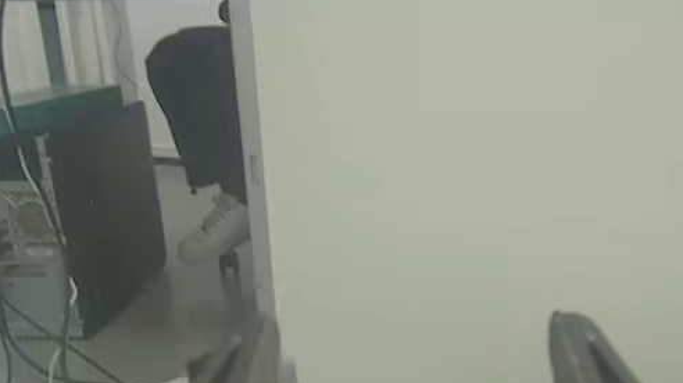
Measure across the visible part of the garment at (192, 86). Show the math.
True size ~ 34.4 cm
Edges: (186, 30), (203, 187)
Apparent size = sqrt((203 - 186)**2 + (187 - 30)**2) = 158 px
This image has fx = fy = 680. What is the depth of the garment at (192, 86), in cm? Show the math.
Distance from the camera = focal length * true size / apparent size = 680 * 34.4 / 158 = 148.1 cm
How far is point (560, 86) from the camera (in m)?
0.662
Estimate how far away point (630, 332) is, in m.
0.723
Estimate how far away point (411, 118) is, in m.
0.723
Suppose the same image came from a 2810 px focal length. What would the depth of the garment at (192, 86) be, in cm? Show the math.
Distance from the camera = focal length * true size / apparent size = 2810 * 34.4 / 158 = 611.8 cm
